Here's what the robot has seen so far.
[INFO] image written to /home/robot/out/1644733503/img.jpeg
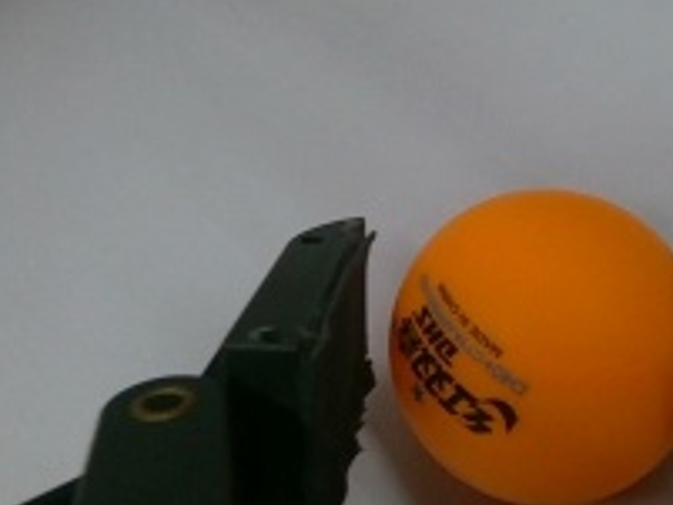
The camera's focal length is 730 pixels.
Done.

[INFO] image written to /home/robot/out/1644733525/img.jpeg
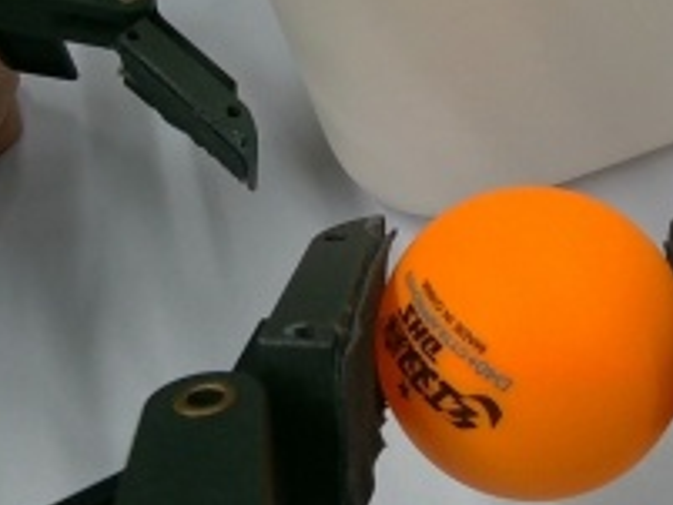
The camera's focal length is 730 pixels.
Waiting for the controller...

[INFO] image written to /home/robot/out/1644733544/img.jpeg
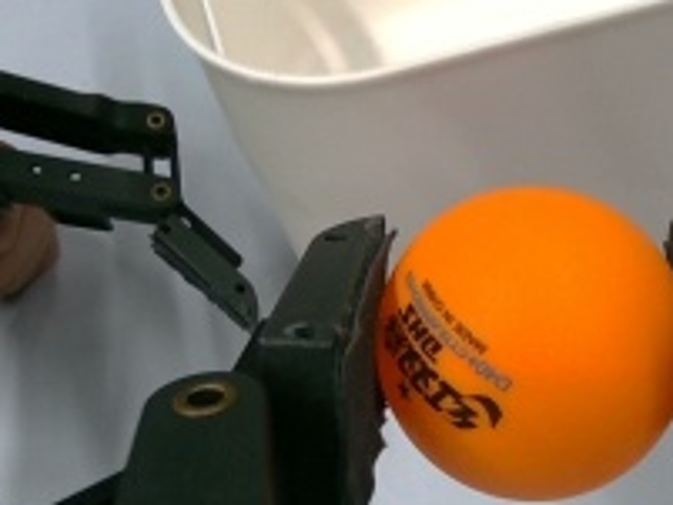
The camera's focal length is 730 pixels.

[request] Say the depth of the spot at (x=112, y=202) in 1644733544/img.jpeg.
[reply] 8.5 inches
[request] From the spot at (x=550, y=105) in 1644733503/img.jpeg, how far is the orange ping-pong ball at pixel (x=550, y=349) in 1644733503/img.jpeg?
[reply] 3.2 inches
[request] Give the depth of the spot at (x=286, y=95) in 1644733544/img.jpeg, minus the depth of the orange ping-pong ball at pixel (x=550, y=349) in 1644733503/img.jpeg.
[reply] 2.6 inches
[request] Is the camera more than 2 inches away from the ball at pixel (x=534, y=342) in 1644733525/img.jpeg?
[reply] yes
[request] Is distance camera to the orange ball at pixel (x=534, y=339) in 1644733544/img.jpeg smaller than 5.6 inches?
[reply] yes
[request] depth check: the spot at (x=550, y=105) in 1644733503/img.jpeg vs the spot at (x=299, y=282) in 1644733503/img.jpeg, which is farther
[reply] the spot at (x=550, y=105) in 1644733503/img.jpeg
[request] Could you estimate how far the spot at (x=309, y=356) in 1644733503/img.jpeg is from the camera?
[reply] 2.6 inches
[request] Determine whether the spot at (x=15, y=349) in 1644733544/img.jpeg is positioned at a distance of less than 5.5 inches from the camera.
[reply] no
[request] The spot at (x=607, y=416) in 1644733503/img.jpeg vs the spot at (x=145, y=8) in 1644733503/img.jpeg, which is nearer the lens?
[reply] the spot at (x=607, y=416) in 1644733503/img.jpeg
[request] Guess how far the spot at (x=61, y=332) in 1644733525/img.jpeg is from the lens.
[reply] 8.7 inches
